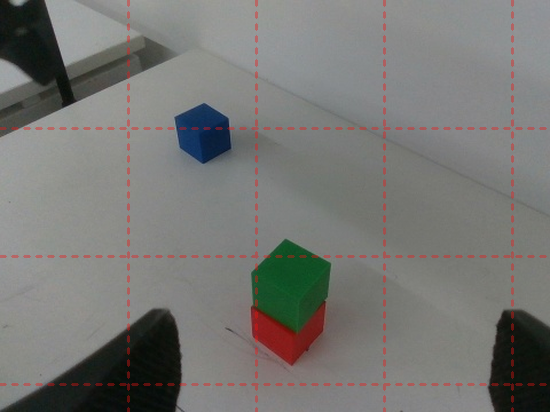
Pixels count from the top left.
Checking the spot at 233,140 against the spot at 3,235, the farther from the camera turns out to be the spot at 233,140.
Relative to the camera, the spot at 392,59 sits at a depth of 660 mm.
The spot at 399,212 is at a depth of 616 mm.
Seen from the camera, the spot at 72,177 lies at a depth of 675 mm.
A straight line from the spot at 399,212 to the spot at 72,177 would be 410 mm long.
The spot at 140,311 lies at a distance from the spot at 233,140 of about 281 mm.
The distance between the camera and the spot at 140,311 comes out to 533 mm.
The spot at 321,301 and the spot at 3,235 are 379 mm apart.
